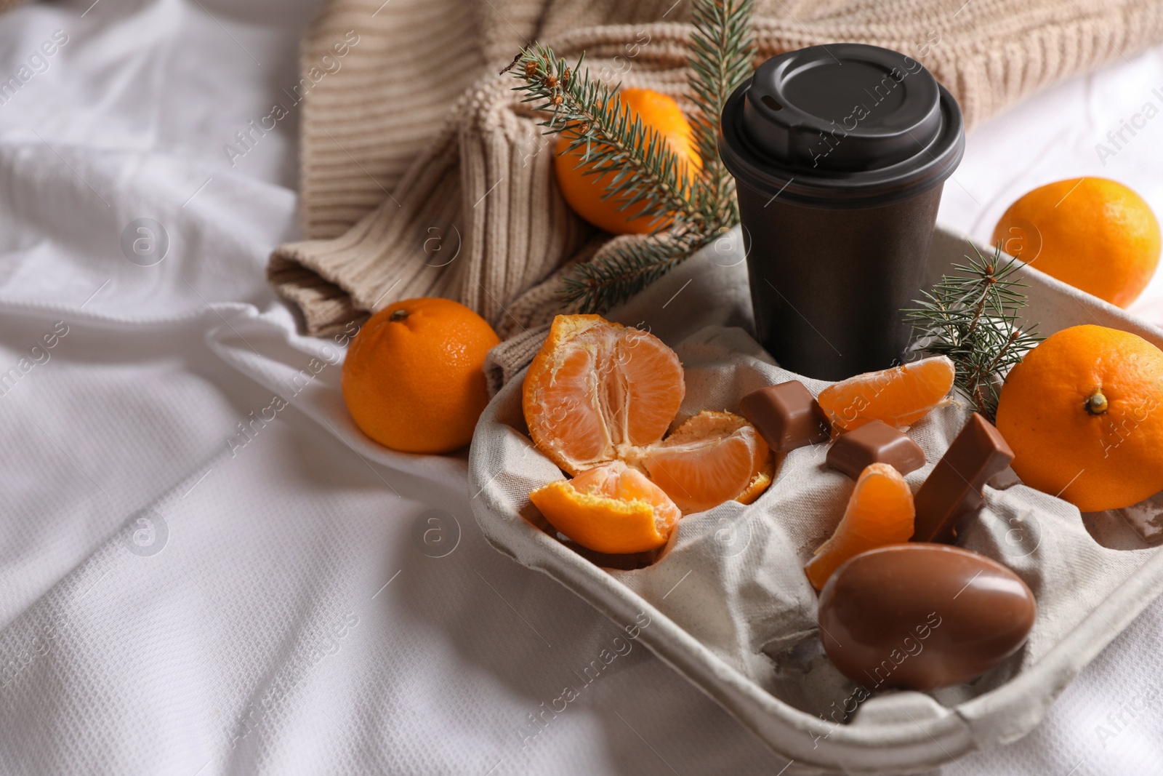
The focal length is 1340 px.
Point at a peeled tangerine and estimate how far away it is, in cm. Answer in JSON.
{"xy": [625, 441], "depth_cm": 48.3}
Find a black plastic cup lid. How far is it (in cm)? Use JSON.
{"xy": [841, 127], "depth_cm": 43.4}
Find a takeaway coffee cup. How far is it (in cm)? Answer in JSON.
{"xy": [837, 199], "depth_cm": 44.0}
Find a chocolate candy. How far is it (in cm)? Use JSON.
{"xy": [922, 616], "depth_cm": 39.3}
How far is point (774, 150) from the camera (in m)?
0.447
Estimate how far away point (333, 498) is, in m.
0.525
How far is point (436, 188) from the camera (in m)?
0.642
